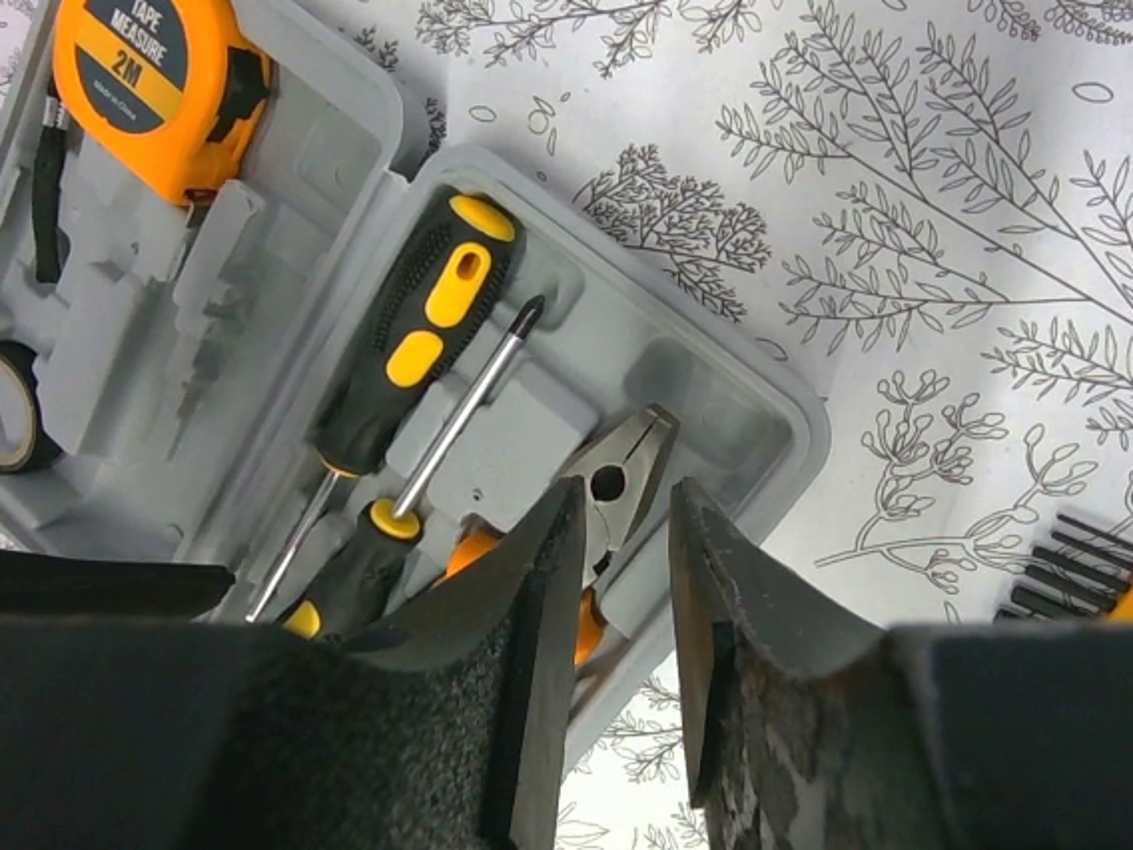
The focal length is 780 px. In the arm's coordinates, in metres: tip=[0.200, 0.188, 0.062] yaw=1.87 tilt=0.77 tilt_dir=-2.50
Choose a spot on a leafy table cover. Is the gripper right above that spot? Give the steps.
Leafy table cover: at (942, 212)
Spot straight below the gripper: (688, 445)
Error right in the picture: about 0.057 m
Error up in the picture: about 0.056 m
Picture right, in the arm's axes = (cos(yaw), sin(yaw)) = (cos(1.87), sin(1.87)) = (-0.295, 0.956)
Picture up, in the arm's axes = (-sin(yaw), cos(yaw)) = (-0.956, -0.295)
Move = error right * picture right + error up * picture up = 0.057 * (-0.295, 0.956) + 0.056 * (-0.956, -0.295) = (-0.070, 0.038) m
Target = tip + move = (0.200, 0.188) + (-0.070, 0.038) = (0.130, 0.226) m
Distance to move = sqrt((-0.070)^2 + 0.038^2) = 0.080 m
Lined up (within 0.02 m)? 0.080 >= 0.02, so no
